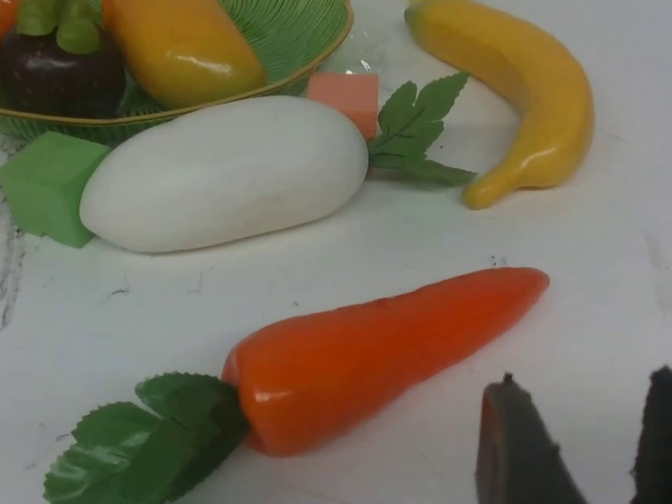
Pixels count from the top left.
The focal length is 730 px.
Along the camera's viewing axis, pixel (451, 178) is 35 centimetres out.
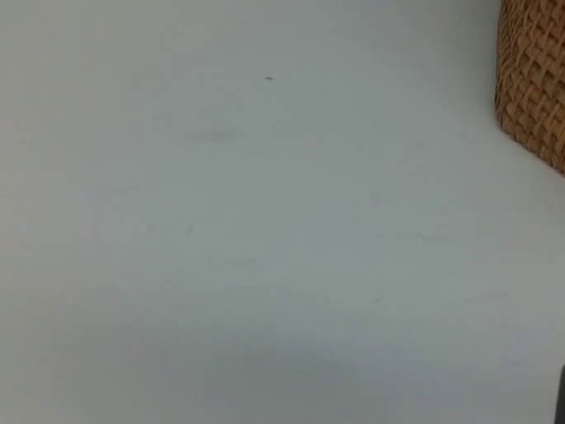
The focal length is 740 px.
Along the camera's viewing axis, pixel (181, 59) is 40 centimetres out.
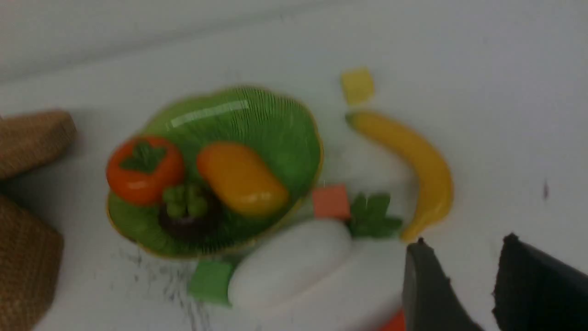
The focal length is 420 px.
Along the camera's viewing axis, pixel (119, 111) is 61 centimetres out.
